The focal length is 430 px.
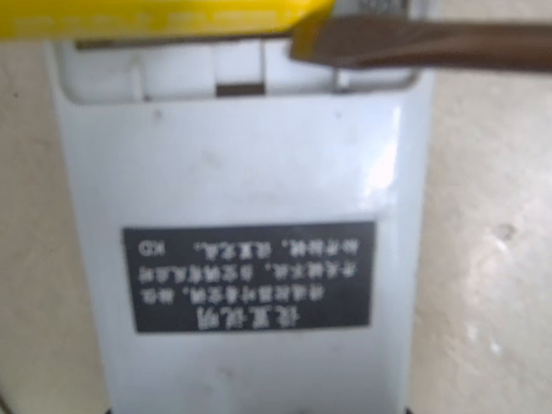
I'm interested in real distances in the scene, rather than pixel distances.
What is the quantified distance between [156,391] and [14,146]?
0.183ft

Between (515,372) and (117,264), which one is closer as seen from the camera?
(117,264)

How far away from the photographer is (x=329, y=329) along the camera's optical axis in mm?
66

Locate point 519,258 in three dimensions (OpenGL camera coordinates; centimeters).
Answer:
(4.4, -0.9, -8.0)

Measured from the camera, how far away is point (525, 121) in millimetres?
71

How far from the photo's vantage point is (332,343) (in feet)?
0.221

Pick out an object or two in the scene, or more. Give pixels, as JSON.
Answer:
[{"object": "white remote", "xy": [246, 163]}]

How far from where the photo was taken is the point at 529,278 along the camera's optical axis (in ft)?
0.267

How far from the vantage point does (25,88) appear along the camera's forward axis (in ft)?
0.267

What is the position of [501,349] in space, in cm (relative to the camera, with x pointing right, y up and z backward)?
(4.4, -2.6, -8.8)

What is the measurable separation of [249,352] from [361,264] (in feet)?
0.071

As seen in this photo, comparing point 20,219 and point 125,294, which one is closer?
point 125,294

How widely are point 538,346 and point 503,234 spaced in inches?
0.95

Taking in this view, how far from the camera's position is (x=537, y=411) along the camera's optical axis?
92 millimetres

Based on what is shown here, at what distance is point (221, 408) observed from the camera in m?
0.071

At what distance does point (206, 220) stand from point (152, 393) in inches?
1.19

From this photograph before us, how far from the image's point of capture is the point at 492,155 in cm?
7.4
